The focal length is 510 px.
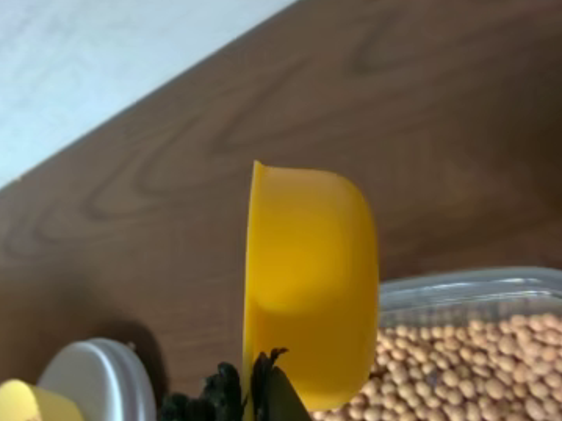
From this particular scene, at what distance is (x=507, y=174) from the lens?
0.284 metres

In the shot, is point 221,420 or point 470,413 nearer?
point 221,420

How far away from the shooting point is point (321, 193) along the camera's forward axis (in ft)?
0.396

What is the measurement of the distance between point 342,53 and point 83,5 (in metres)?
0.225

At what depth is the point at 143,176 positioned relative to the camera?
0.496 metres

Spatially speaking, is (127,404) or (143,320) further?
(143,320)

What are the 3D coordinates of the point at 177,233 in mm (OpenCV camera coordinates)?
(-90, 20, 434)

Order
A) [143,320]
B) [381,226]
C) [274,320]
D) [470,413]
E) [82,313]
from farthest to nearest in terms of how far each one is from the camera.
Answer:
1. [82,313]
2. [143,320]
3. [381,226]
4. [470,413]
5. [274,320]

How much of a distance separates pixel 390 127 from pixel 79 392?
12.09 inches

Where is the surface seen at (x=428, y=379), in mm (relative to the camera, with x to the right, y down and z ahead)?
(62, 72, 221)

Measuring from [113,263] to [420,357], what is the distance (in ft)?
1.110

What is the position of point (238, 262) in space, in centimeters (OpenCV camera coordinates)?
(-3.3, 3.9, 38.1)

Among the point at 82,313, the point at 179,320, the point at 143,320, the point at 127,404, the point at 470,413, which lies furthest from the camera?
the point at 82,313

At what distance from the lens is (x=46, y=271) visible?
0.561 metres

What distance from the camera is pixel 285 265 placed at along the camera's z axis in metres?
0.107

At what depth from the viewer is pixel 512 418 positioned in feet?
0.667

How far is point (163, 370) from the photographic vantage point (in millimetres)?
391

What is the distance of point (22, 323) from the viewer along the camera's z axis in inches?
21.97

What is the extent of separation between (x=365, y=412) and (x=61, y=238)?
44.7 cm

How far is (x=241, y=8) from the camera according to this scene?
43.9 cm

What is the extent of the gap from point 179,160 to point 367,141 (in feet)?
0.635

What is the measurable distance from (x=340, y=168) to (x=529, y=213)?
123 mm

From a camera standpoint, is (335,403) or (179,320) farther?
(179,320)
